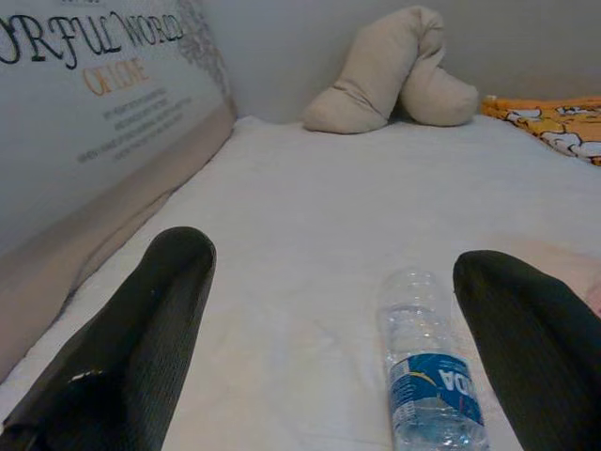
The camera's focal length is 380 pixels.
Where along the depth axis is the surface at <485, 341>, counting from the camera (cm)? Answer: 8.9
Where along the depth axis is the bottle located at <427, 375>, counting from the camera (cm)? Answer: 27.6
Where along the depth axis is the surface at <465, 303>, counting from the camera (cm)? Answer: 10.0
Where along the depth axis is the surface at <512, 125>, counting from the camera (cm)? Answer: 101.6
